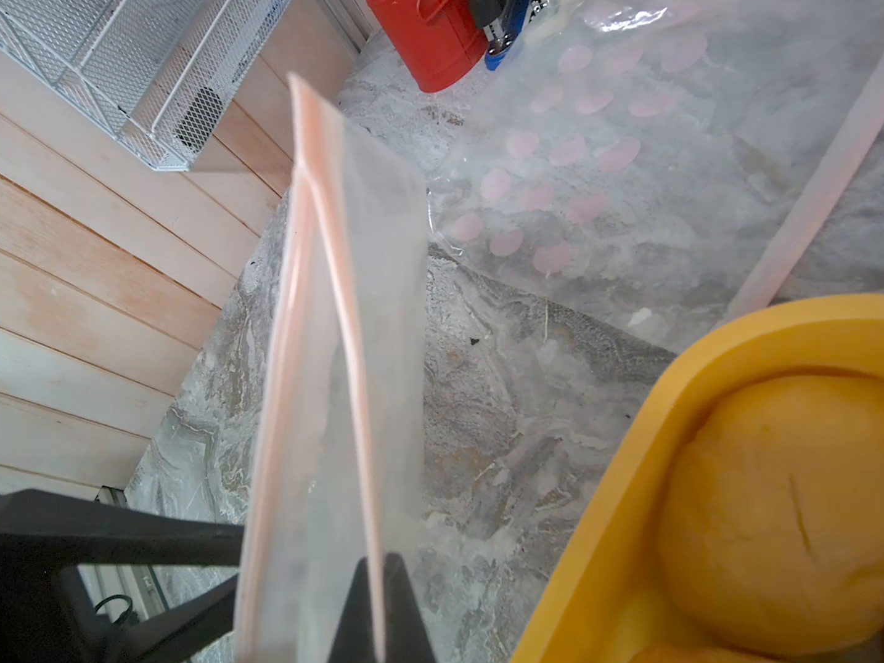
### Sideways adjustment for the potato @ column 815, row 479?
Right: 0.122 m.

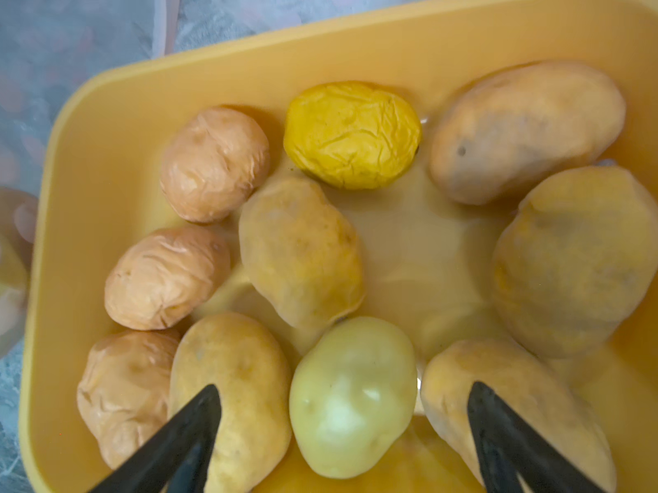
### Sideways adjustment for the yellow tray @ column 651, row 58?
Right: 0.128 m.

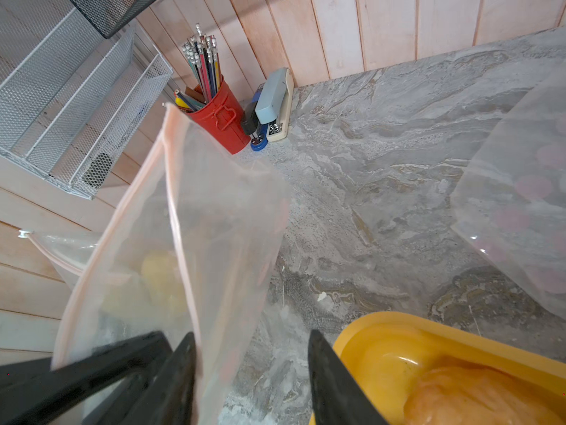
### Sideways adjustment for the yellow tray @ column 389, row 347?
Right: 0.126 m.

